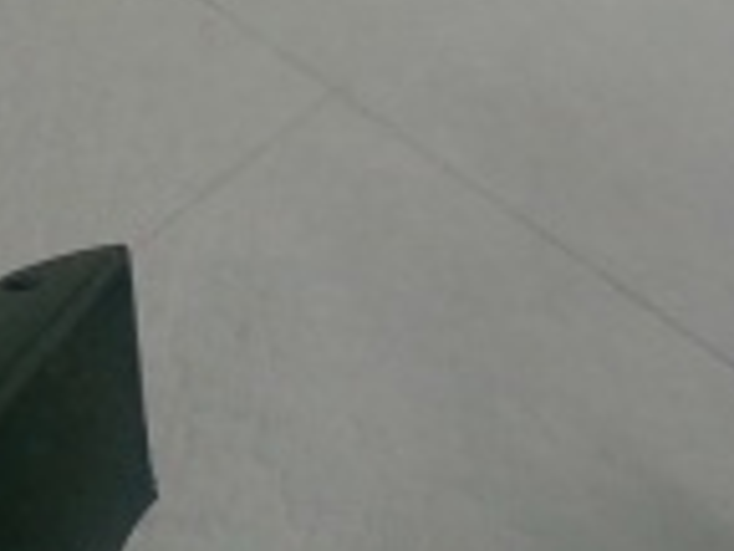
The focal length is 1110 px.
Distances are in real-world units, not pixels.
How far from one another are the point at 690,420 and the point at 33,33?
0.118 m

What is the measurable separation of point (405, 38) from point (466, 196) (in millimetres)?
33

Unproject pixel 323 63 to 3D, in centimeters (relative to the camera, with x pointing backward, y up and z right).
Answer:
(-17.5, 3.3, -0.6)

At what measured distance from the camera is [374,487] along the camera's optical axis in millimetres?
136

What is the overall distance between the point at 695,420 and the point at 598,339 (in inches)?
0.65

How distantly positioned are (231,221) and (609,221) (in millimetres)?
53

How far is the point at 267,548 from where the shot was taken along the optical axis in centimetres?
13.2

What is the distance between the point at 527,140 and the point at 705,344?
41 mm

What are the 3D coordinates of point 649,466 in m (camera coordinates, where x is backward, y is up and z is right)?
(-0.135, -0.024, 0.035)

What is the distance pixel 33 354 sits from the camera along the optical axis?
0.263 feet

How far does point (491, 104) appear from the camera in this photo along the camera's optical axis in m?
0.169

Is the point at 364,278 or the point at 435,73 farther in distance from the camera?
the point at 435,73

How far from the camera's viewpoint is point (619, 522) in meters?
0.132

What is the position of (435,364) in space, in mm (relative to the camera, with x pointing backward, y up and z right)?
(-145, -12, 9)

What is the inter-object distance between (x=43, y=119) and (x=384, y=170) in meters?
0.053

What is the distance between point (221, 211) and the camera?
0.525ft

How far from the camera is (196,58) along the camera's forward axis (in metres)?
0.176

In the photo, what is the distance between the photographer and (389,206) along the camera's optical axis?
159 mm

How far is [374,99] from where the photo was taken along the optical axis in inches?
6.71
